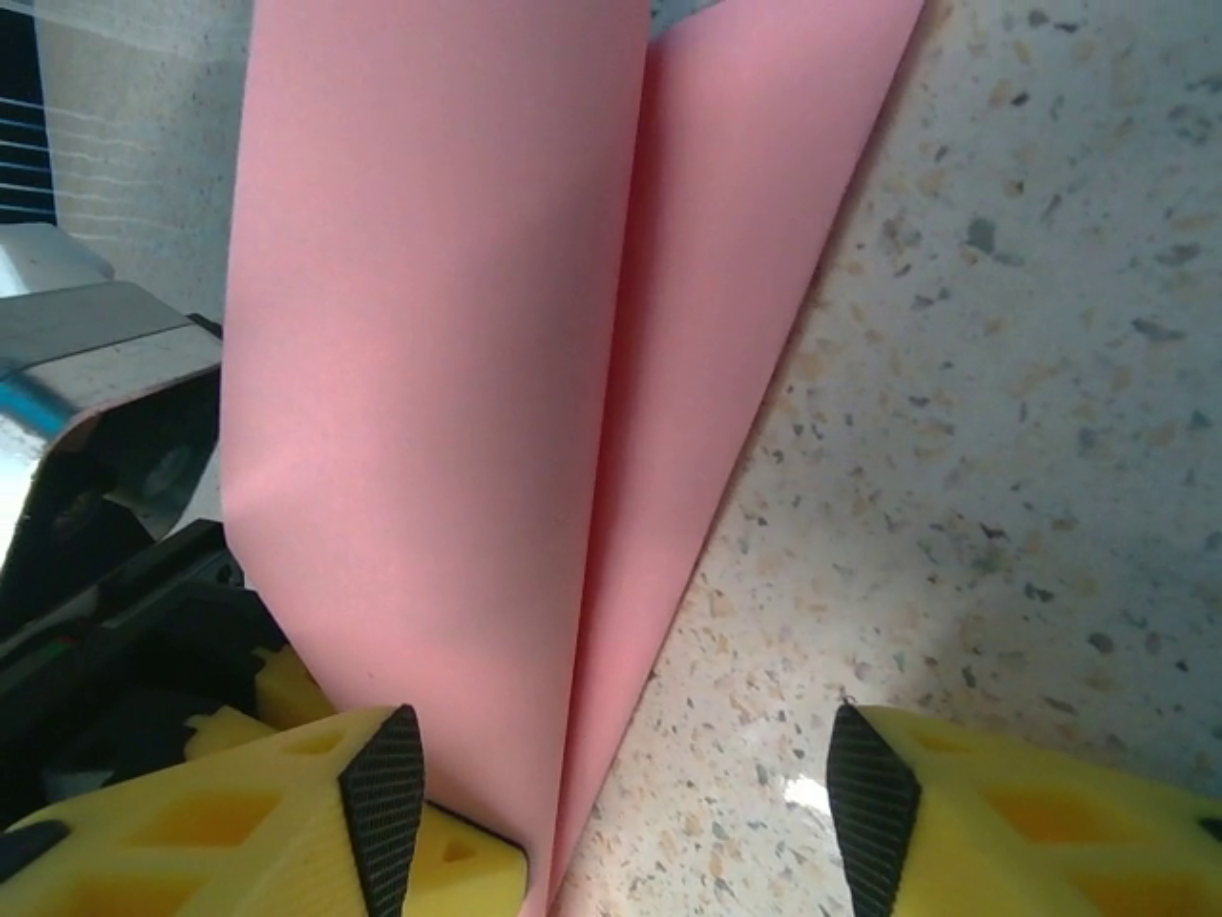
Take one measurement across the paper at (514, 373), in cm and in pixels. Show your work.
Actual span ≈ 8.1 cm
Edge pixels: (232, 258), (732, 462)
Span in pixels = √((732 − 232)² + (462 − 258)²) = 540 px
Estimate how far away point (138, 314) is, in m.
0.11
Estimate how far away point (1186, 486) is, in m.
0.07
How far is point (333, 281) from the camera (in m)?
0.11
